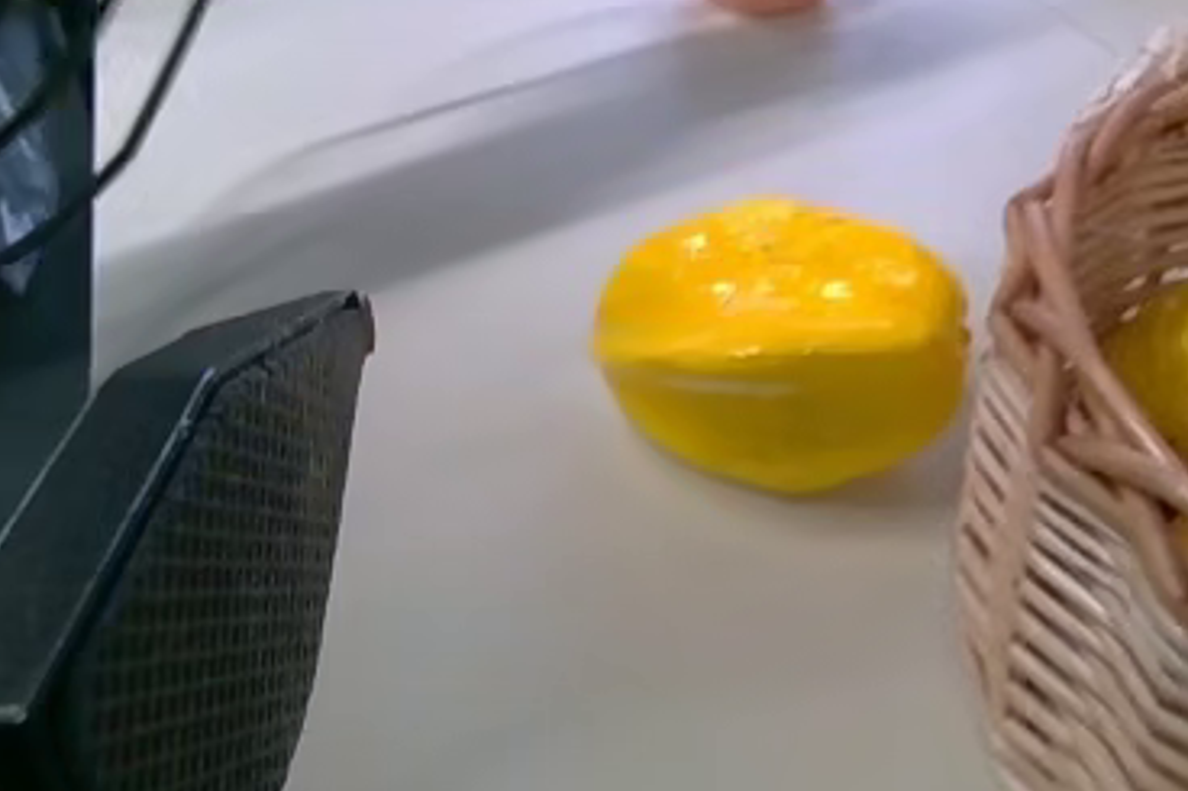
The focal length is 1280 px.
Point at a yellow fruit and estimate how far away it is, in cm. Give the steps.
Location: (782, 347)
Edge pixels: (781, 201), (781, 492)
Size in pixels = 492 - 201 = 291 px
Actual size ≈ 6.9 cm
Distance from the camera = focal length * actual size / size in pixels = 1280 * 6.9 / 291 = 30.4 cm
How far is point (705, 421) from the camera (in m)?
0.288
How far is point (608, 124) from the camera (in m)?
0.467
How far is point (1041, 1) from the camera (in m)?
0.562
